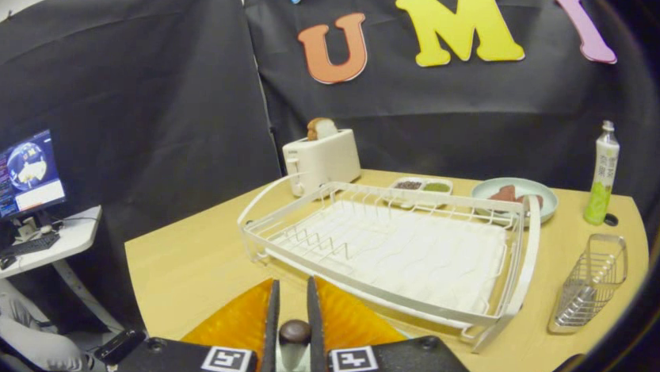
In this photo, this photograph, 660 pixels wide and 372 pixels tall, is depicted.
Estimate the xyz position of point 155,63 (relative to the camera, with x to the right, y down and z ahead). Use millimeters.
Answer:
(-590, -496, 631)

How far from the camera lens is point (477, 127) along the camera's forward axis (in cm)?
62.4

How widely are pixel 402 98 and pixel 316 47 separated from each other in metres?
0.394

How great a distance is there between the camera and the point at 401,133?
783 millimetres

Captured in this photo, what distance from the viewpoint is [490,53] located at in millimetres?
505

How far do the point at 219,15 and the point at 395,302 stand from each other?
3.900ft

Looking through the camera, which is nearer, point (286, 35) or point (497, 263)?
point (497, 263)

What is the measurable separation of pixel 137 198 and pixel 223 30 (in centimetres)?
82.3

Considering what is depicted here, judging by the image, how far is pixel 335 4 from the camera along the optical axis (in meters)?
0.684

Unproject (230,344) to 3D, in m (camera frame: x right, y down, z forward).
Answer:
(-0.034, 0.068, 0.071)

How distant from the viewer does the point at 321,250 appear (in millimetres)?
399

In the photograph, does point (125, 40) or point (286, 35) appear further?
point (286, 35)

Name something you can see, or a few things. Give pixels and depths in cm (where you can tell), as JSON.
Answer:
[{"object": "white wire dish rack", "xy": [391, 252]}, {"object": "spoon", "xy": [294, 334]}, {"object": "small wire basket", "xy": [589, 281]}, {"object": "small sauce dish", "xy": [417, 184], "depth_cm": 63.4}, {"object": "orange ribbed plate", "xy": [229, 322]}, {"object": "white toaster", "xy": [322, 159], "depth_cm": 60.0}]

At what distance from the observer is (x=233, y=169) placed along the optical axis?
0.929 meters

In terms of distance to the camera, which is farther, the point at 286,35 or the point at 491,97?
the point at 286,35

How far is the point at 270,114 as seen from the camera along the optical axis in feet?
3.374

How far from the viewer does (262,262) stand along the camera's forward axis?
1.274 ft

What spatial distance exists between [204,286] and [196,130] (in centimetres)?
68.5
